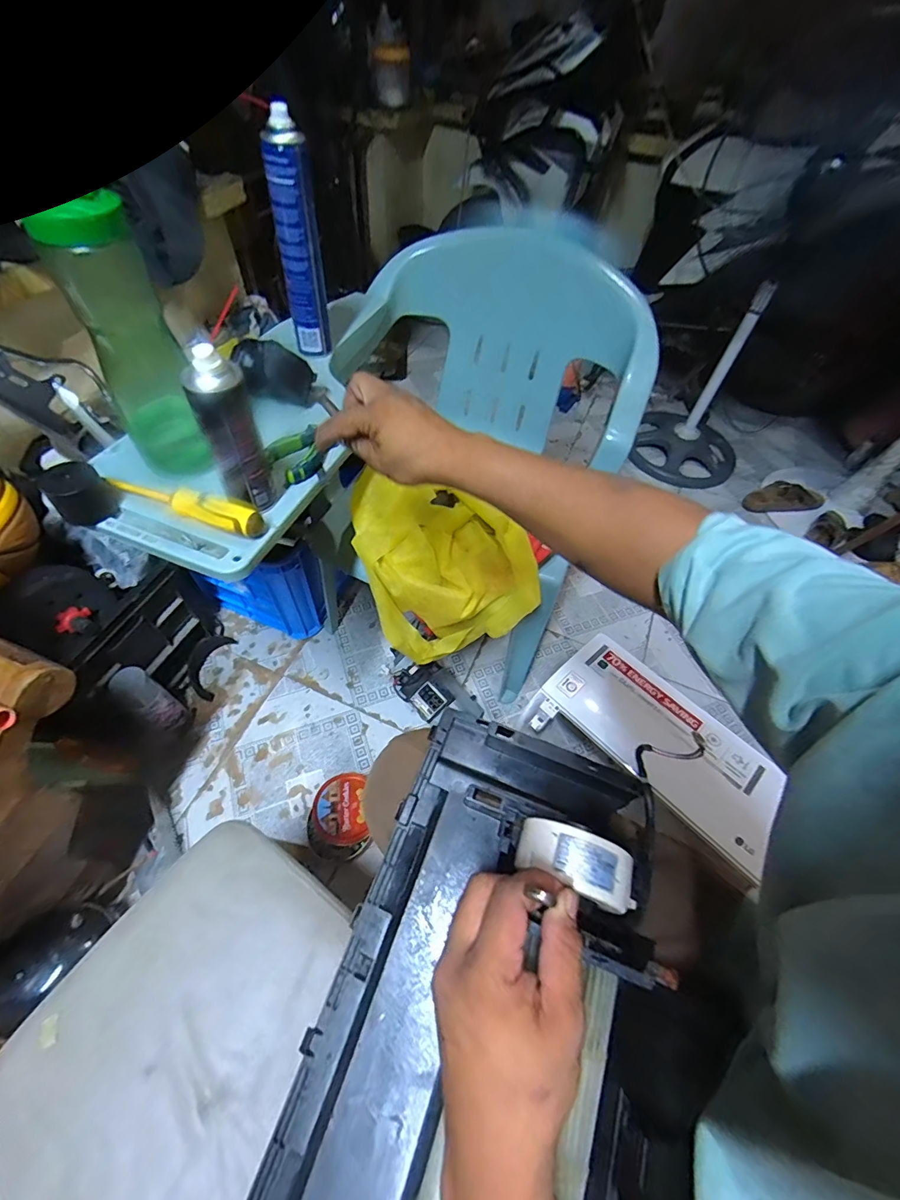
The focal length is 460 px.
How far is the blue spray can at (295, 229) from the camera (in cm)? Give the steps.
Edge pixels: (275, 101), (319, 356)
Real size parallel to the image plane ≈ 33.9 cm
Size in the image = √((319 - 275)² + (356 - 101)²) = 259 px
Distance from the camera = focal length × real size / size in the image = 460 × 33.9 / 259 = 60.2 cm
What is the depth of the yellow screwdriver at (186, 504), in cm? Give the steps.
Edge pixels: (109, 483), (265, 522)
Real size parallel to the image plane ≈ 17.2 cm
Size in the image = √((265 - 109)² + (522 - 483)²) = 161 px
Distance from the camera = focal length × real size / size in the image = 460 × 17.2 / 161 = 49.1 cm
